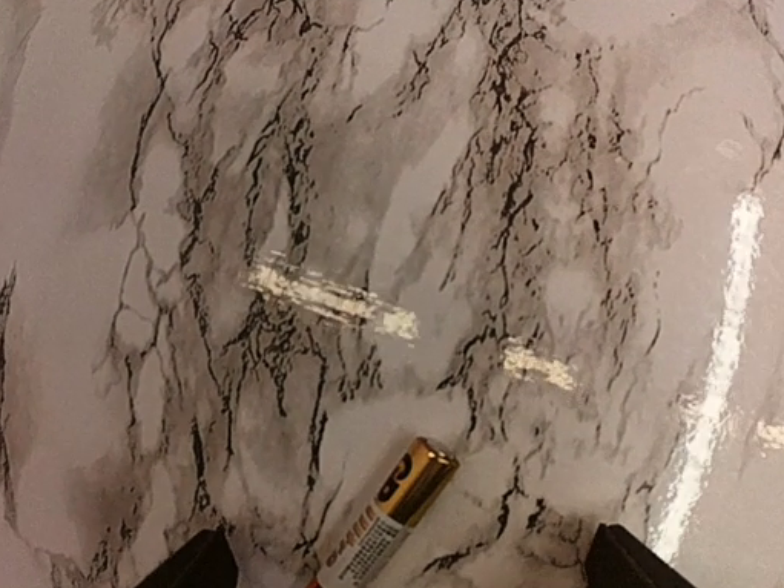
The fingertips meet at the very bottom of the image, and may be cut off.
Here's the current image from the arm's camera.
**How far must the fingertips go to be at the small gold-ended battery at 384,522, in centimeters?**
1.1 cm.

